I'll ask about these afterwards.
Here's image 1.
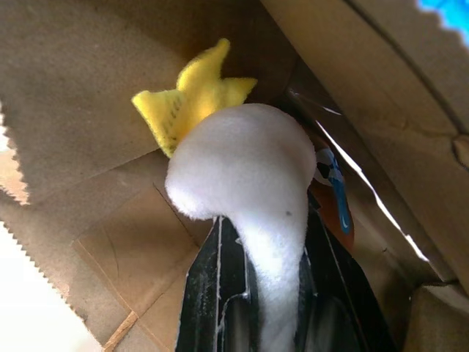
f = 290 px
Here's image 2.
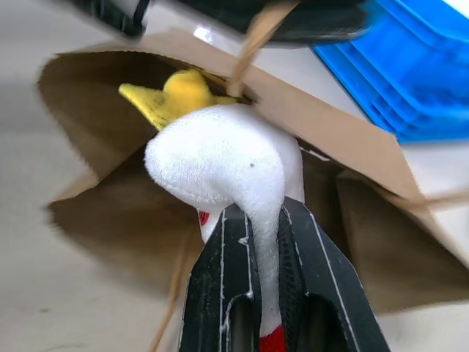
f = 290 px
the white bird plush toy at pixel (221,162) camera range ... 86 mm
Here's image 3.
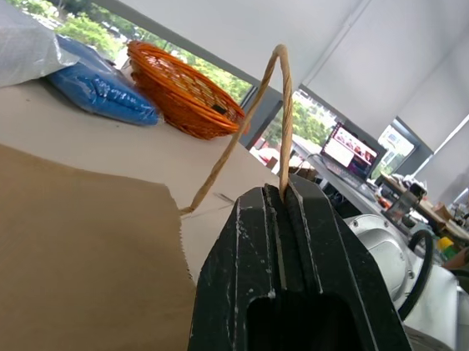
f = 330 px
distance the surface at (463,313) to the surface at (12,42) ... 448 mm
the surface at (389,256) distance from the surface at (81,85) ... 392 mm
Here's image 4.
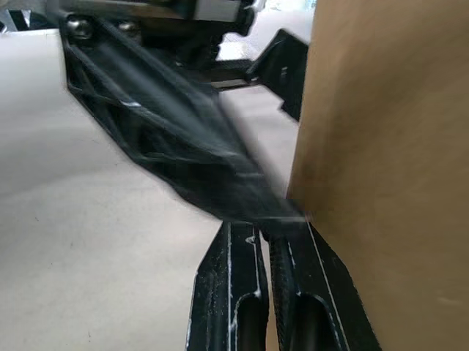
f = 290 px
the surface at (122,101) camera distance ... 66 mm
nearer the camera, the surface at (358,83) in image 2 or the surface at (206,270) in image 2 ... the surface at (206,270) in image 2
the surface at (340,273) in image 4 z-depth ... 65 mm
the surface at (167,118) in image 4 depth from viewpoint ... 63 mm
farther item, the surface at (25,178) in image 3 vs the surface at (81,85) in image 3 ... the surface at (81,85) in image 3
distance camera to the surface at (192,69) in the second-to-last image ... 717 mm
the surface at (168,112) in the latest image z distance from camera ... 64 mm
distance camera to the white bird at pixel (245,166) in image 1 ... 65 mm
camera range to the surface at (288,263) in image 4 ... 66 mm
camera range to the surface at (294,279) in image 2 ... 63 mm
